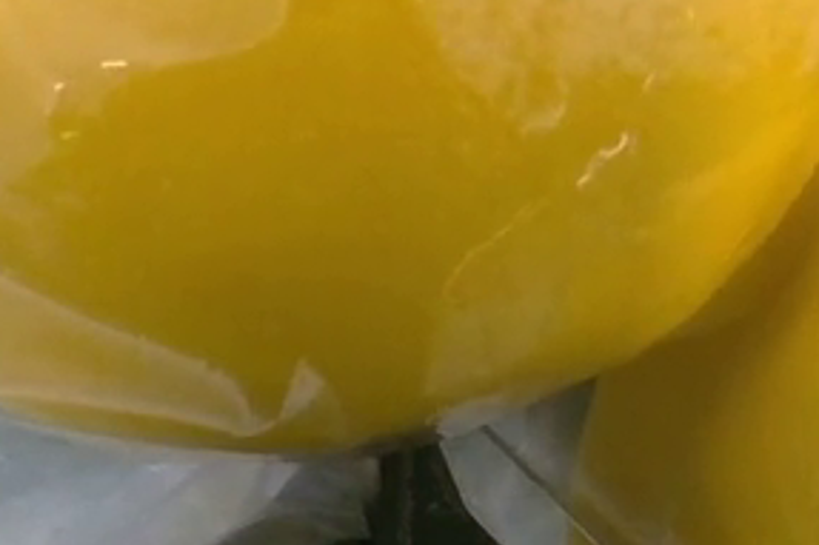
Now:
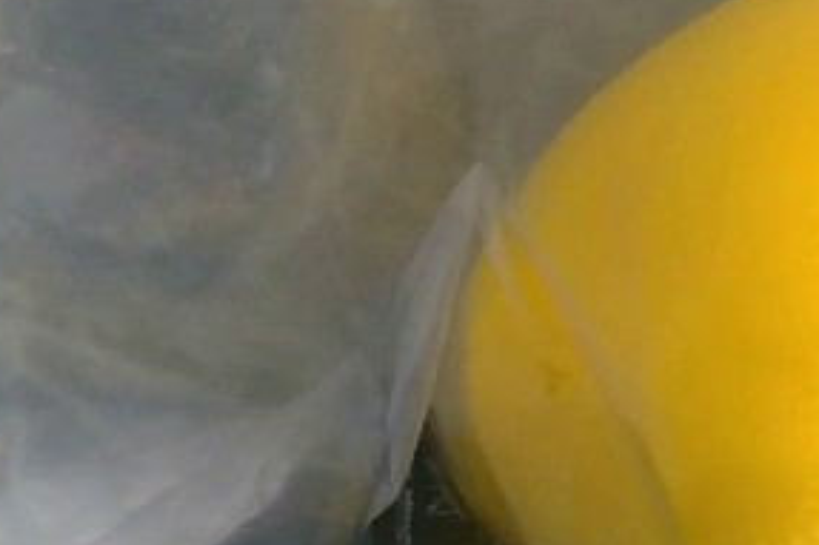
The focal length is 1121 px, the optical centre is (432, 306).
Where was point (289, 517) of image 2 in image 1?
on the gripper
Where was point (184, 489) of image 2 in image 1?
out of view
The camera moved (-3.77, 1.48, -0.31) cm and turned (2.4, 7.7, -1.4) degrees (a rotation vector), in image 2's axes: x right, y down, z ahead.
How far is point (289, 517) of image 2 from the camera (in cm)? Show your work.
In image 1: it moves with the camera, so can't triangulate
Estimated depth ≈ 10.5 cm
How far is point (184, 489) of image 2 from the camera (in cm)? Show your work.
In image 1: out of view, so can't triangulate
Estimated depth ≈ 15.0 cm
